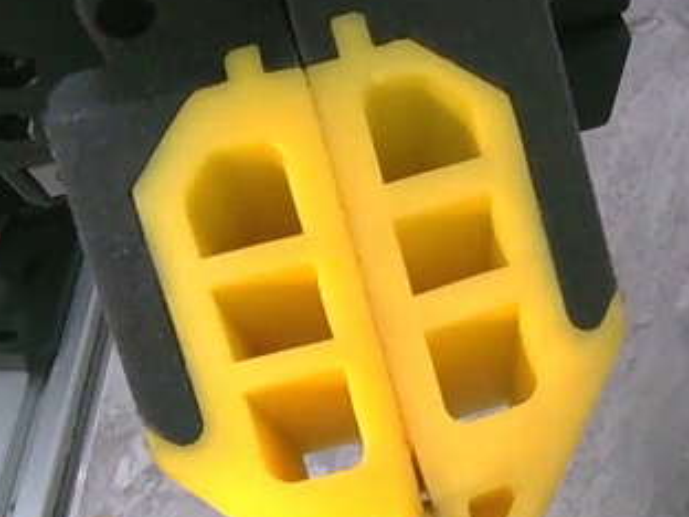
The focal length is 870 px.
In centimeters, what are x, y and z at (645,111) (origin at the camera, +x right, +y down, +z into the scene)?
(16.6, -8.2, 47.0)

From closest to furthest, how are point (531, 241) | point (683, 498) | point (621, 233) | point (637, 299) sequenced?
point (531, 241), point (683, 498), point (637, 299), point (621, 233)

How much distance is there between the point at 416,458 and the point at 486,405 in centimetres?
1.8

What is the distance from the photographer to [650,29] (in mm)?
523

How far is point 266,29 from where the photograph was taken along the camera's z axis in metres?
0.094

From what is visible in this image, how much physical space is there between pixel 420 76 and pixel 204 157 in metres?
0.023

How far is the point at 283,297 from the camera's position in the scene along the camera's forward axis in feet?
0.298

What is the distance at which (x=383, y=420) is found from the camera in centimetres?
8.6

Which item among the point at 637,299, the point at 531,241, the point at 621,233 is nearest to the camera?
the point at 531,241

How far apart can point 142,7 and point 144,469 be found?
26.0cm

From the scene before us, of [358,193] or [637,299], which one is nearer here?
[358,193]

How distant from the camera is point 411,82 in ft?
0.294

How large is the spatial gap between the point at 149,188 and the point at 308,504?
0.115ft

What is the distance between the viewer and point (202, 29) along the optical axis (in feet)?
0.310

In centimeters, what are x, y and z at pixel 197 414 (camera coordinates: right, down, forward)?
(-1.4, 1.5, 8.7)

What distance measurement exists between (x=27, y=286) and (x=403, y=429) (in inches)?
12.74

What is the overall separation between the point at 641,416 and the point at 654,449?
0.016m

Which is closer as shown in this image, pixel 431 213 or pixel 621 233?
pixel 431 213

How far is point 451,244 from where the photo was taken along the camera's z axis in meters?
0.092

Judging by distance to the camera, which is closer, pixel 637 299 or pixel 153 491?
pixel 153 491

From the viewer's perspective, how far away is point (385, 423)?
86 millimetres

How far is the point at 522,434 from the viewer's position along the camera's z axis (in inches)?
3.37

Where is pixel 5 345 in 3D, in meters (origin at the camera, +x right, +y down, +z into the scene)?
(-0.133, 0.036, 0.360)
